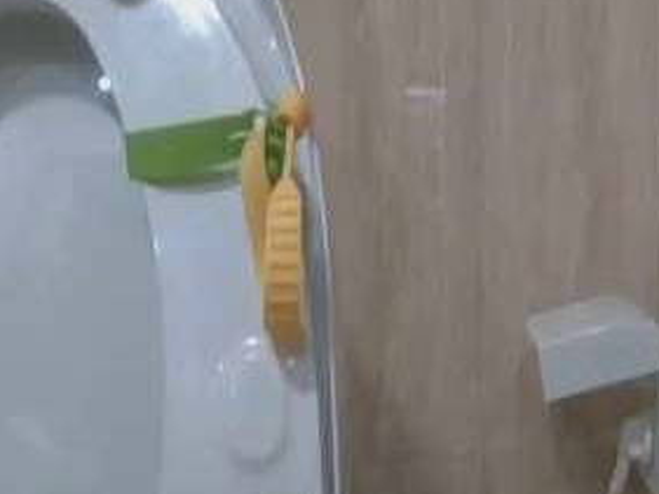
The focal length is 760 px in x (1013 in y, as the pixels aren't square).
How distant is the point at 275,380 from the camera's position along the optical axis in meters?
0.37

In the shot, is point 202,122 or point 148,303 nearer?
point 202,122

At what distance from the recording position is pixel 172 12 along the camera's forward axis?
0.45 metres

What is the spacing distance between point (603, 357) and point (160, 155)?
370mm

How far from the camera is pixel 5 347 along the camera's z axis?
48.3 cm

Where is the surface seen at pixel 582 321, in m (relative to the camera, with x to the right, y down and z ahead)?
(0.220, 0.048, 0.637)

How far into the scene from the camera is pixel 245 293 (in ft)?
1.30

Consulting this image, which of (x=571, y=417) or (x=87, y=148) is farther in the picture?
(x=571, y=417)

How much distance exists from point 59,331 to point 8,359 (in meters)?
0.03

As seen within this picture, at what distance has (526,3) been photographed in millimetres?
720

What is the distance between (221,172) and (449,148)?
0.36m

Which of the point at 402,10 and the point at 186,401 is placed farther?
the point at 402,10

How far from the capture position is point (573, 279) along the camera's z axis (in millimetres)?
711

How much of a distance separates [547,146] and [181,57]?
40.0 cm

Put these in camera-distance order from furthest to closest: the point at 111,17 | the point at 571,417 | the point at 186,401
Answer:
the point at 571,417 > the point at 111,17 > the point at 186,401

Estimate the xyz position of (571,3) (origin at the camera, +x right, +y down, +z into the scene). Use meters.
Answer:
(0.233, -0.177, 0.716)

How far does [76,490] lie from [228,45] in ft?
0.70

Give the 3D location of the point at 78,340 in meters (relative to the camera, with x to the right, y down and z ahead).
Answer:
(-0.145, 0.042, 0.478)

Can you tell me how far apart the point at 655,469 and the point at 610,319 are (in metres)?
0.11

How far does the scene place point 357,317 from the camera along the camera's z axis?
0.74 meters

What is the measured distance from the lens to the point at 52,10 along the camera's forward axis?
0.47 meters

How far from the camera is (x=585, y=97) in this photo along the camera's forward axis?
713 mm

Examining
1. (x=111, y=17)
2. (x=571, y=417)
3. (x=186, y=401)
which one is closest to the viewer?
(x=186, y=401)
